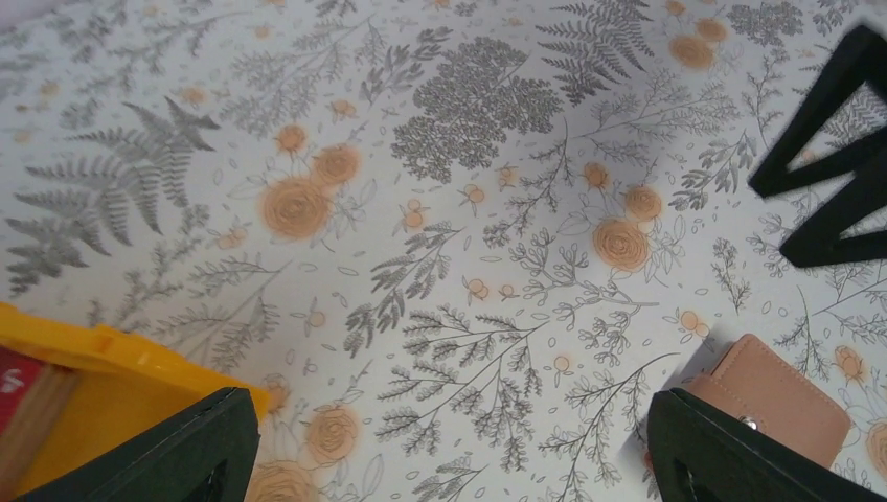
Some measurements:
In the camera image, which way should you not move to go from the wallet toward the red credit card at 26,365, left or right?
Right

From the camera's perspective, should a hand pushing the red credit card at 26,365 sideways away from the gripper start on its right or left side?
Right

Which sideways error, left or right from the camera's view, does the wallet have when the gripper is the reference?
Right

